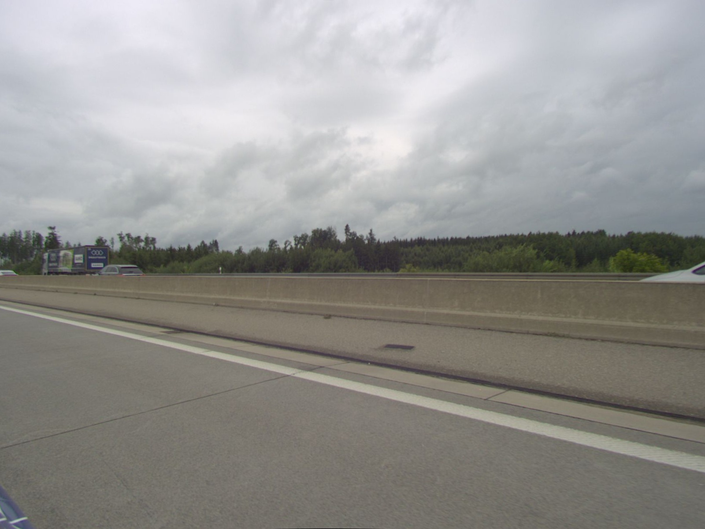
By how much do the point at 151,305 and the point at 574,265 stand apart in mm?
44539

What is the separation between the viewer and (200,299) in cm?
1401

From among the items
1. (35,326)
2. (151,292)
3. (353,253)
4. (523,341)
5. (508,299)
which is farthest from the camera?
(353,253)

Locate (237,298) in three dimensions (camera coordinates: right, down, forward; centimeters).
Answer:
(-339, 98, 1285)

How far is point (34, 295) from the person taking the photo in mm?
24009

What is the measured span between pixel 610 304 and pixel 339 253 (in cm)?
5940

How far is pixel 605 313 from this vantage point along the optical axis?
22.6ft

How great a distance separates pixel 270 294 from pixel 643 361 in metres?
8.55

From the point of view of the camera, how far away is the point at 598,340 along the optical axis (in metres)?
6.74

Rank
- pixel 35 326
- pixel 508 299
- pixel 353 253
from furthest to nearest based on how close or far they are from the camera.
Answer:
pixel 353 253 → pixel 35 326 → pixel 508 299

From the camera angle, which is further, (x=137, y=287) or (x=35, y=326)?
(x=137, y=287)

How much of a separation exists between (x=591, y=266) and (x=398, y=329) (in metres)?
49.5

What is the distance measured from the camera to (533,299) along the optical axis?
7.55 meters

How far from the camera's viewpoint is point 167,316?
12823mm

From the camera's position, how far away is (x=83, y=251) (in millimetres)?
48275

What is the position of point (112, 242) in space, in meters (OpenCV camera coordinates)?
(-27.13, -2.39, 48.34)

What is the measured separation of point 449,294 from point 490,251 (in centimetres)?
4597

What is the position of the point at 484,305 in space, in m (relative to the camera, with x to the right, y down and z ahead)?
(2.38, 0.72, 8.08)

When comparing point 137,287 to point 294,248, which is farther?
point 294,248

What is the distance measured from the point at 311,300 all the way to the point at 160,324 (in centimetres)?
426

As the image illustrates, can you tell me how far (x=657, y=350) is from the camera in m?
6.19

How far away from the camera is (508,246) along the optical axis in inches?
2039

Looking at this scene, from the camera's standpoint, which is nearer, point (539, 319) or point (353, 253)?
point (539, 319)
